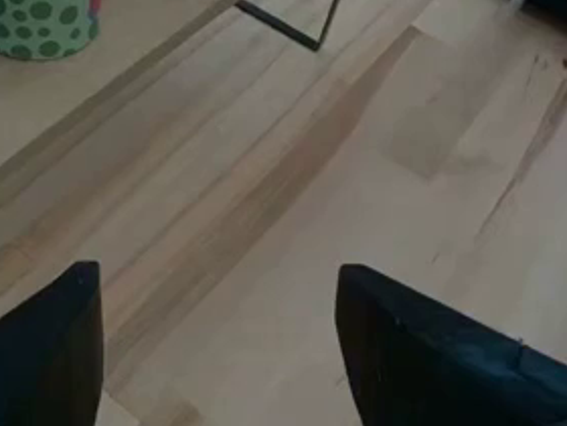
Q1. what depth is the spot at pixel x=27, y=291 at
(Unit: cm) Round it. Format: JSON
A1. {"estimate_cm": 38}

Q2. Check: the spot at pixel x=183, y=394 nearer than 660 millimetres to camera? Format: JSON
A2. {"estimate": true}

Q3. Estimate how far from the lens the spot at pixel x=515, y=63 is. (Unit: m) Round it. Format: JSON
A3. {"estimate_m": 0.61}

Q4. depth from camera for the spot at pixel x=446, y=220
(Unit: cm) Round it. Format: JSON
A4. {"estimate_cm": 49}

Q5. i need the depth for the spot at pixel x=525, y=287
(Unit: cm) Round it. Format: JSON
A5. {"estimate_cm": 47}

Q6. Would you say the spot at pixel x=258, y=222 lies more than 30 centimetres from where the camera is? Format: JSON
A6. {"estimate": true}

